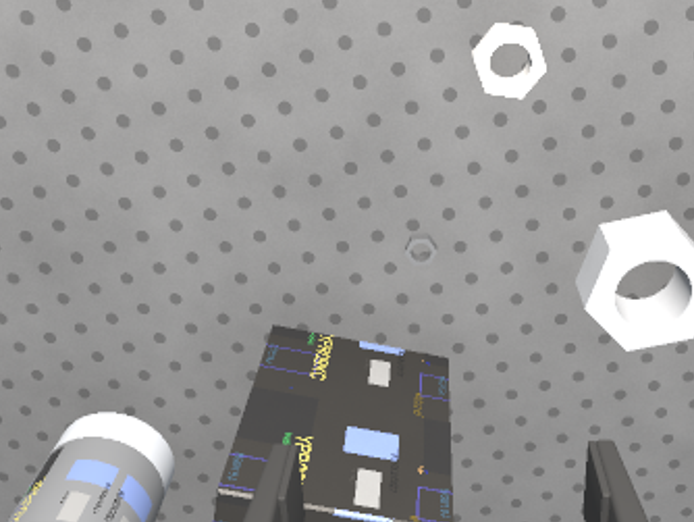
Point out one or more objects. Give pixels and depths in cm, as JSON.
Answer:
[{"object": "nut", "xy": [420, 258], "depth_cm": 28.7}]

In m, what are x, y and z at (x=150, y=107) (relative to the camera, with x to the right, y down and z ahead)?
(-0.062, -0.049, 0.276)

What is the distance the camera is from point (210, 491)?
342 millimetres

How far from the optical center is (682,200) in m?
0.272

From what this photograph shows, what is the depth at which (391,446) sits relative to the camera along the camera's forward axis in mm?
254

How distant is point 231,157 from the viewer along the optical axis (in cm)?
28.1

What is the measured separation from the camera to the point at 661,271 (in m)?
0.284

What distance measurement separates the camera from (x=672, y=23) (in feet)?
0.817

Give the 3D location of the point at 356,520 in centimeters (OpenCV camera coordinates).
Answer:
(0.3, 7.0, 22.6)

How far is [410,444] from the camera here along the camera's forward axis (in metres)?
0.256

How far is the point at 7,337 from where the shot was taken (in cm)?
31.9
